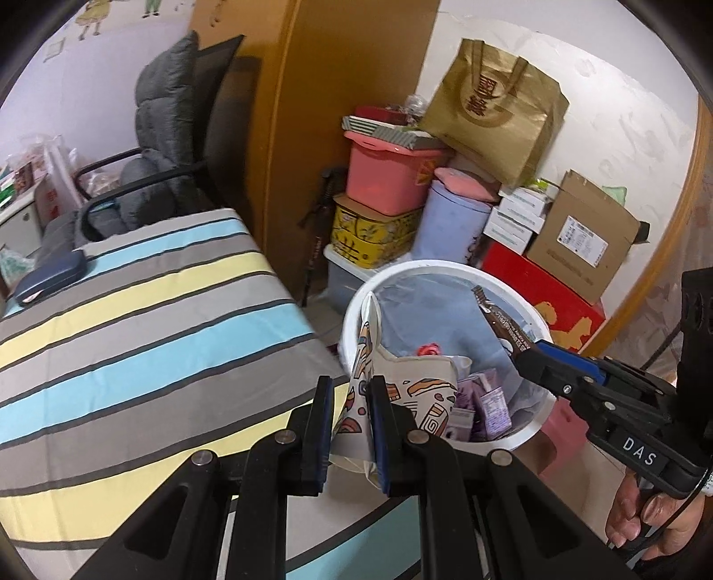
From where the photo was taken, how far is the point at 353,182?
710 millimetres

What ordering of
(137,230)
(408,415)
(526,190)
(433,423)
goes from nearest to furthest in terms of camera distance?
(408,415) < (433,423) < (137,230) < (526,190)

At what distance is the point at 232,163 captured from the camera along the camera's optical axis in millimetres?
589

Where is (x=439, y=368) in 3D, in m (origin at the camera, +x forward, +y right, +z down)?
(0.142, 0.047, 0.031)

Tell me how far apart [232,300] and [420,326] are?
0.253 meters

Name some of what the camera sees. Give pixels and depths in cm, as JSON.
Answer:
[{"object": "striped desk", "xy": [134, 321], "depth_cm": 20.8}, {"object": "crumpled patterned paper bag", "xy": [415, 393], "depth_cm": 13.0}]

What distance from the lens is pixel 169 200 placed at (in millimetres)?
424

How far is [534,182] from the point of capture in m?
0.587

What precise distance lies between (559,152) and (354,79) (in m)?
0.600

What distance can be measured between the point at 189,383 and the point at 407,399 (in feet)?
0.545

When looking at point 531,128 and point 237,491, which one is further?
point 531,128

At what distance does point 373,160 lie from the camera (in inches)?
24.72

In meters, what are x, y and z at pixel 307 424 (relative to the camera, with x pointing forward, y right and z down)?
(0.087, -0.016, 0.038)

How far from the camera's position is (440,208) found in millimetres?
661

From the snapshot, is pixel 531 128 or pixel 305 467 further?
pixel 531 128

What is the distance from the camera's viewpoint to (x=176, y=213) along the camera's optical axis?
1.487 feet

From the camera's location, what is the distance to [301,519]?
135 mm

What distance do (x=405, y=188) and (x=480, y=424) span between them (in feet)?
2.006
